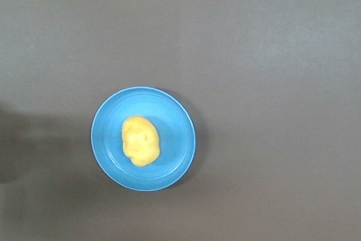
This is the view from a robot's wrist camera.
Input: Edge to edge, how wide is the potato located at column 141, row 142? Tell me briefly.
Output: Looks like 6.5 centimetres.
Input: depth from camera for the potato located at column 141, row 142
Answer in a sentence.
Output: The potato located at column 141, row 142 sits about 59.6 centimetres away.
